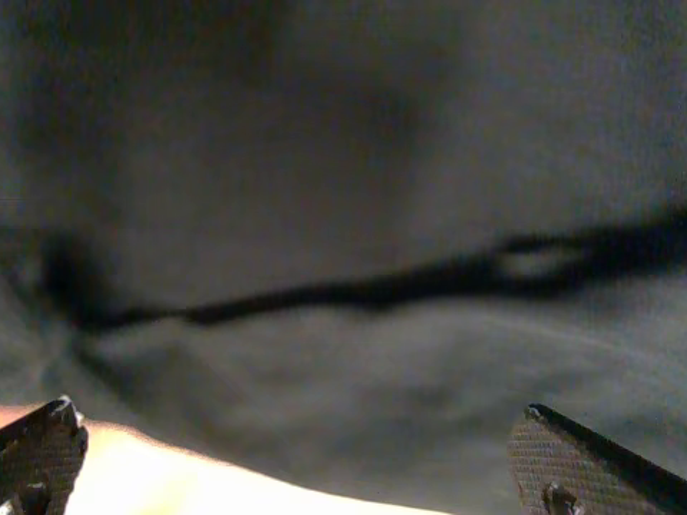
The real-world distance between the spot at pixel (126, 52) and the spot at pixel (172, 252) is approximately 11.5 cm.
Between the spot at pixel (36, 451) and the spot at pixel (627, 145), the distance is 18.4 cm.
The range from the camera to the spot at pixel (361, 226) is 21.3 cm.
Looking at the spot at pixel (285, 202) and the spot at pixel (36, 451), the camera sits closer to the spot at pixel (36, 451).
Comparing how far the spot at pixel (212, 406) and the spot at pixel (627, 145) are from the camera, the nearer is the spot at pixel (627, 145).
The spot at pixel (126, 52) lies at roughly 24.2 cm from the camera.
